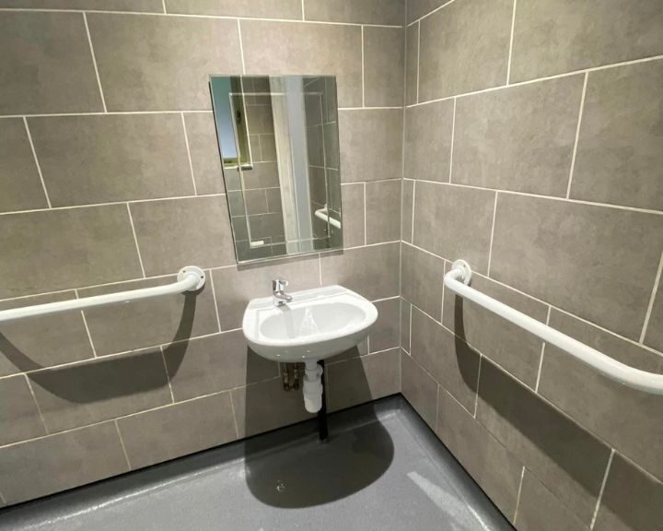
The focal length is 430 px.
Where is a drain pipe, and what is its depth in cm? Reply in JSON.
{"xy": [312, 386], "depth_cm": 173.4}
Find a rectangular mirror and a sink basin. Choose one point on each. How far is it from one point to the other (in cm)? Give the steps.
Rectangular mirror: at (280, 162), depth ≈ 165.6 cm
Sink basin: at (308, 324), depth ≈ 175.4 cm
Gap across the image ≈ 64.4 cm
Depth gap = 175.4 − 165.6 = 9.8 cm
Straight-line distance = √(gap across the image² + depth gap²) = √(64.4² + 9.8²) = 65.1 cm
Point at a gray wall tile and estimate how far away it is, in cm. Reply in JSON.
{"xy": [605, 394], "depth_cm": 111.7}
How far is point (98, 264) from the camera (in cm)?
151.1
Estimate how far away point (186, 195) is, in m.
1.54
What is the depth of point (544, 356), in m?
1.26
